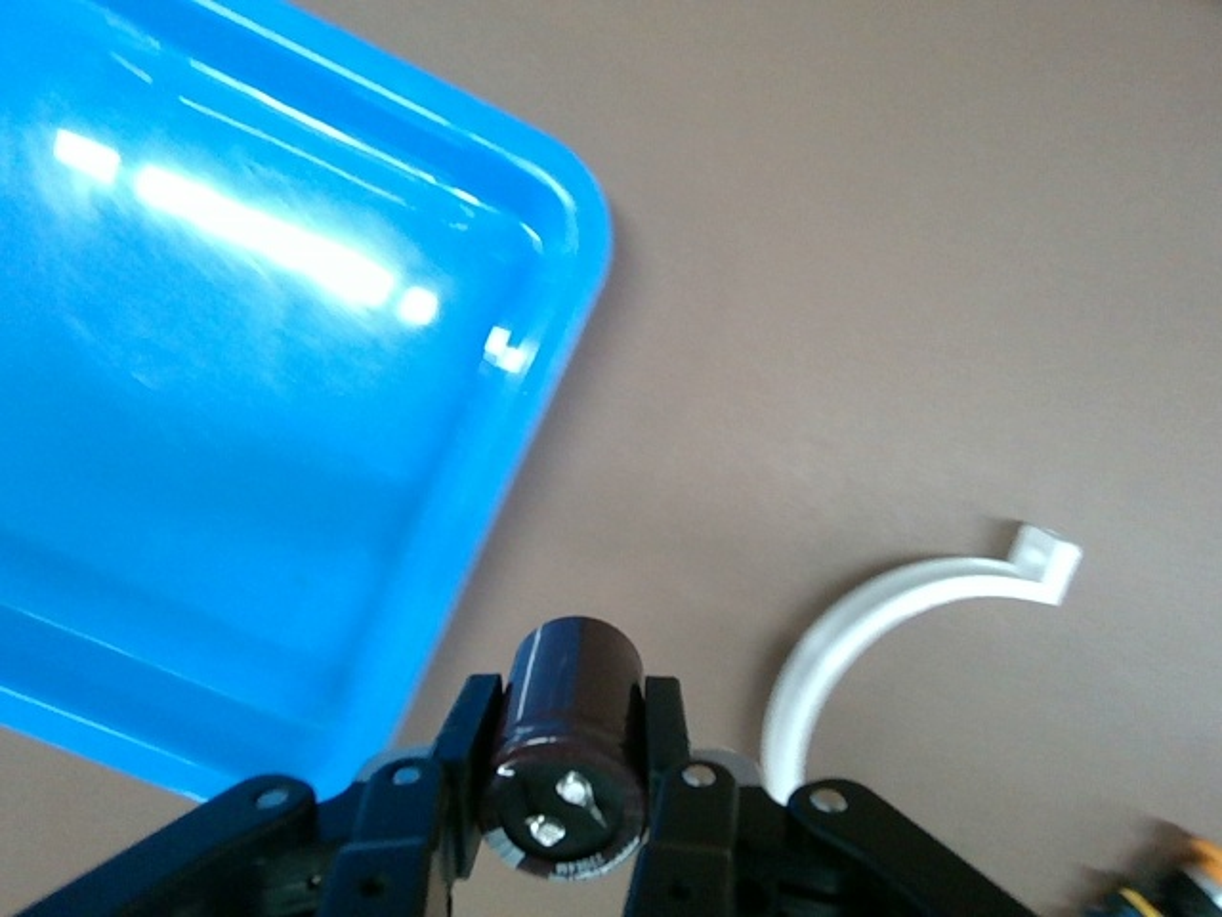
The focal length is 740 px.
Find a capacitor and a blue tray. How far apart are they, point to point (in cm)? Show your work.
Capacitor: pixel (562, 812), depth ≈ 12.9 cm
Blue tray: pixel (302, 276), depth ≈ 27.3 cm
Gap in the image plane ≈ 16.9 cm
Depth gap = 27.3 − 12.9 = 14.4 cm
Straight-line distance = √(gap in the image plane² + depth gap²) = √(16.9² + 14.4²) = 22.2 cm
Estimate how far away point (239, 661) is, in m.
0.287
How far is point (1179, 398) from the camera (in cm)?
30.5
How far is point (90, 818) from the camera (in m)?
0.289
